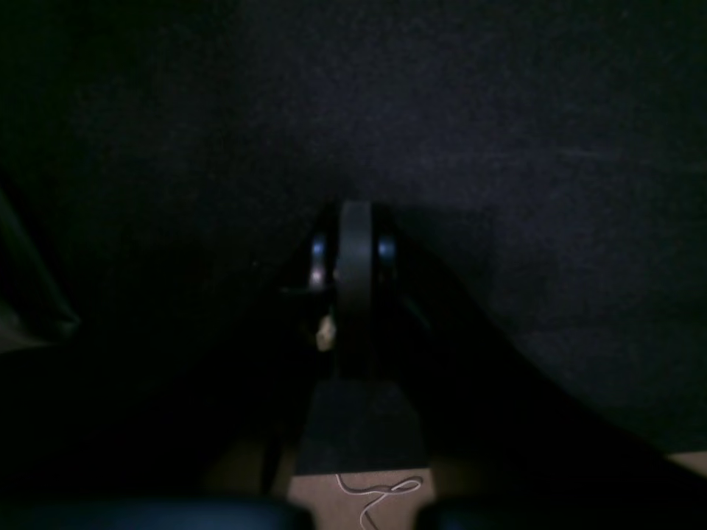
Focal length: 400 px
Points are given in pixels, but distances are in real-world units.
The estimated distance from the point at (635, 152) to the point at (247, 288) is 5 inches.
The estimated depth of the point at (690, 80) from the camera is 4 inches.
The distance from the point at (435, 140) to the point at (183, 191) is 3 inches.
